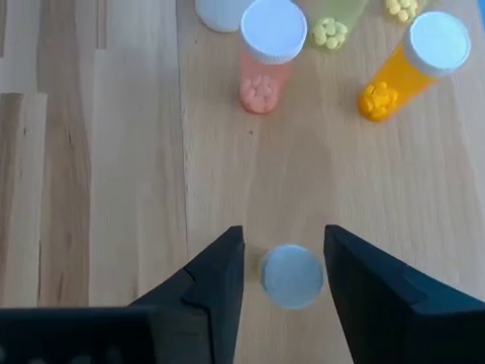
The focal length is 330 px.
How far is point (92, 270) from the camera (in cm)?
29.7
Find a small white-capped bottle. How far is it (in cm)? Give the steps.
Pixel: (293, 275)
Endpoints: (292, 244), (292, 308)
Span in the image = 308 - 244 = 64 px
Real span ≈ 1.9 cm
Distance from the camera = focal length · real span / span in the image = 330 · 1.9 / 64 = 9.8 cm
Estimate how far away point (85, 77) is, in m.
0.33
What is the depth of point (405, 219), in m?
0.18
